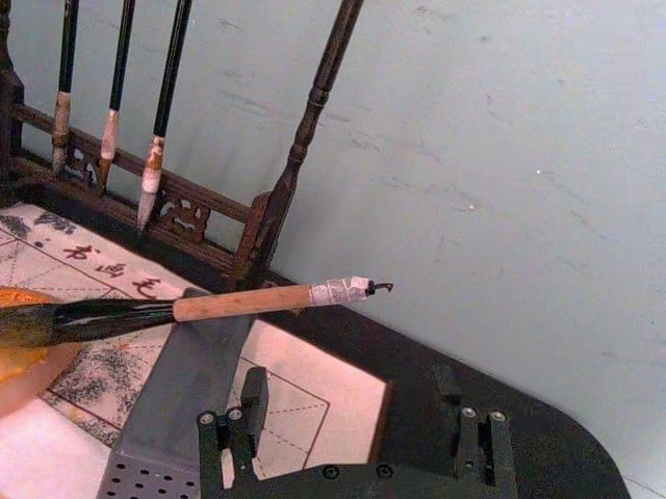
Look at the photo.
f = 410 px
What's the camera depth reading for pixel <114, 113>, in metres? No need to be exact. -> 0.30
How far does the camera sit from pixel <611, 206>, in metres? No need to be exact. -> 0.35
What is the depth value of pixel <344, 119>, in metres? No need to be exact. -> 0.39
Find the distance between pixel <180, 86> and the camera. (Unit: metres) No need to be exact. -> 0.42
